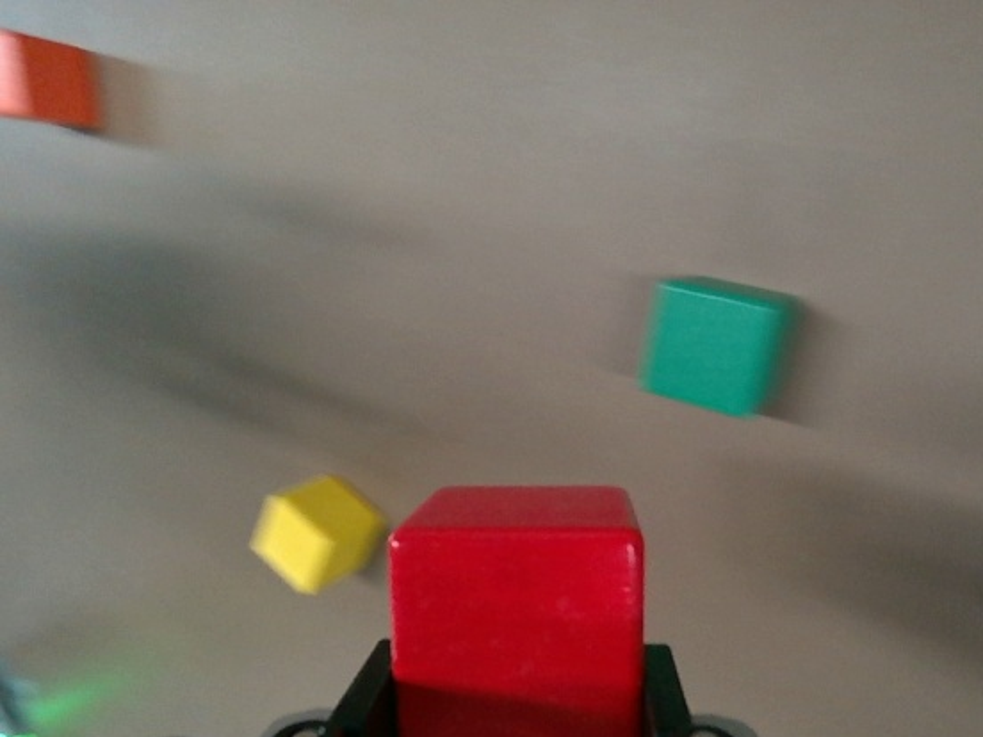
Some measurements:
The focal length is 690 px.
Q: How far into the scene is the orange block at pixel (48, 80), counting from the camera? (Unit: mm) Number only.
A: 460
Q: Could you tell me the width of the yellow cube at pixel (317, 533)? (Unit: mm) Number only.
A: 74
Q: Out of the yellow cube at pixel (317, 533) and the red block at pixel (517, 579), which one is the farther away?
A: yellow cube
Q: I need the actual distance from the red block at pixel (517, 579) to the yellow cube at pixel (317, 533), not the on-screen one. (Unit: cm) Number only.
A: 32.4
